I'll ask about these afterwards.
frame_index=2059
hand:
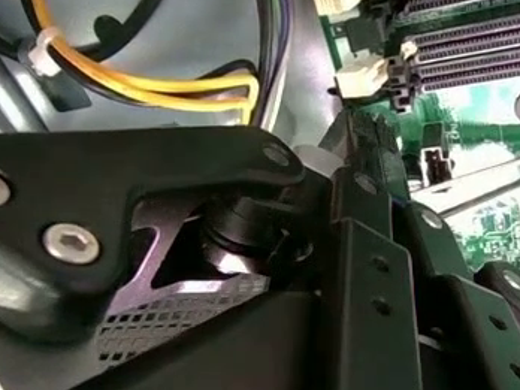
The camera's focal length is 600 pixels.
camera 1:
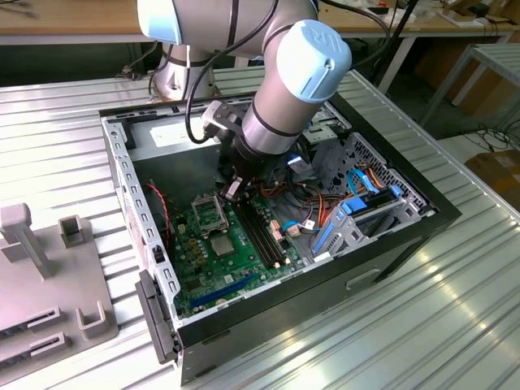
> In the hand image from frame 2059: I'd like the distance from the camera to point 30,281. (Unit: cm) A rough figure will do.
7 centimetres.
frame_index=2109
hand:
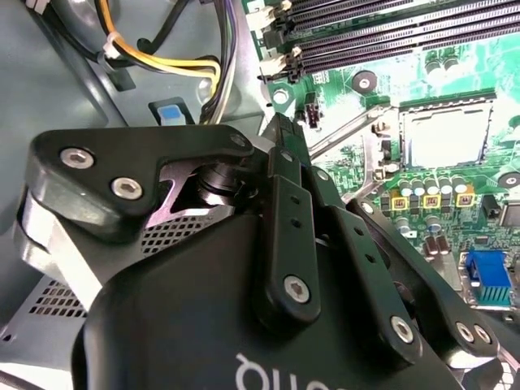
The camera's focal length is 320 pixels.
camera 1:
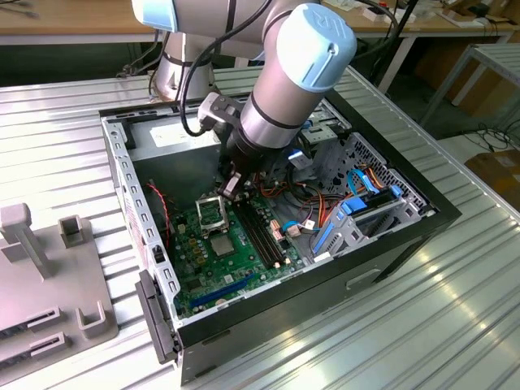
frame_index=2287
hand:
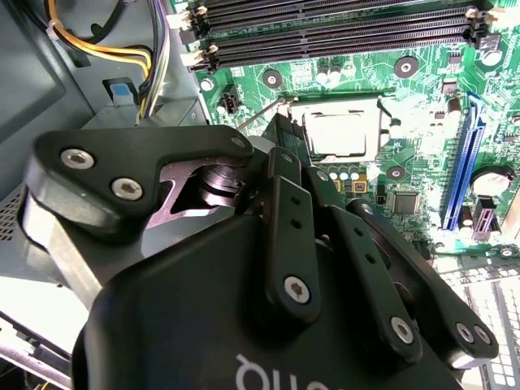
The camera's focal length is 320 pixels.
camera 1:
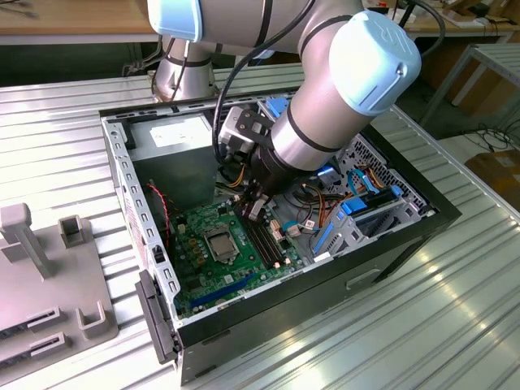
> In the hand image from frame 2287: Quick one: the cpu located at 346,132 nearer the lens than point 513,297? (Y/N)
Y.
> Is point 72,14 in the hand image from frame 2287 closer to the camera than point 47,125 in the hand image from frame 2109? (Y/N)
N.
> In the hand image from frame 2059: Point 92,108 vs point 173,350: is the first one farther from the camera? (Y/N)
Y.
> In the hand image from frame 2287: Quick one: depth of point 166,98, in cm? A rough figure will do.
23 centimetres.
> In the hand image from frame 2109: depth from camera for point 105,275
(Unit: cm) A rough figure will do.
7 centimetres.
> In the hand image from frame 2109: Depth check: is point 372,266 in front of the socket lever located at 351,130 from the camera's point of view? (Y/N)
Y.
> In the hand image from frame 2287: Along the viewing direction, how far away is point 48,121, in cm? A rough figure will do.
23 centimetres.
